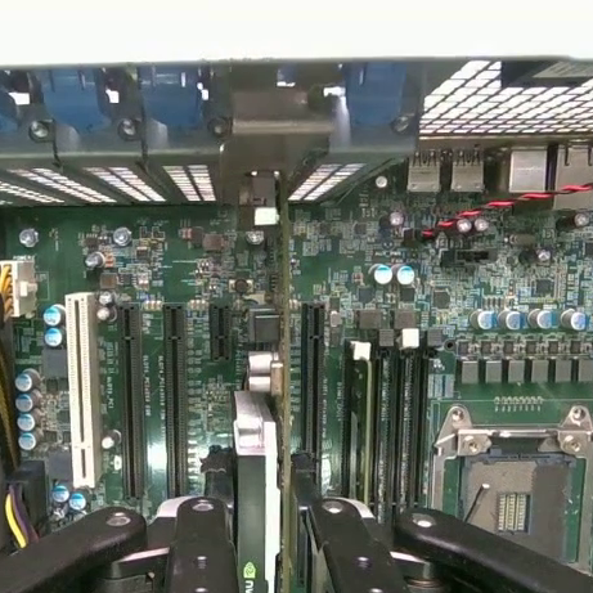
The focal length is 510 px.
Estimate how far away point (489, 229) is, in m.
0.22
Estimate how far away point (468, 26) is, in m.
0.07
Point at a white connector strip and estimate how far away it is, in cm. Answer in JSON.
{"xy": [81, 305], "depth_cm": 21.4}
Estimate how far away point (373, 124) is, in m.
0.11
